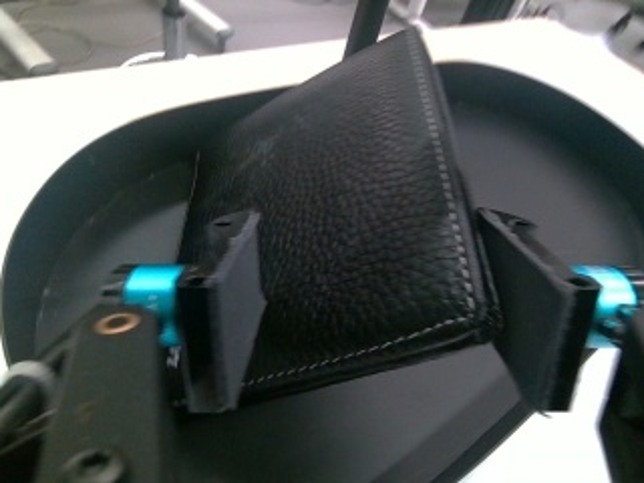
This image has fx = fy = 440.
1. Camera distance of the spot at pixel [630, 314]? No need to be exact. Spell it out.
seven centimetres
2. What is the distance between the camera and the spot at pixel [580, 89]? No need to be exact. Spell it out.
thirty-five centimetres
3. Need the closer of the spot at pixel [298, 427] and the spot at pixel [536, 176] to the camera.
the spot at pixel [298, 427]
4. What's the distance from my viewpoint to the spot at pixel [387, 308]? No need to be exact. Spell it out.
nine centimetres
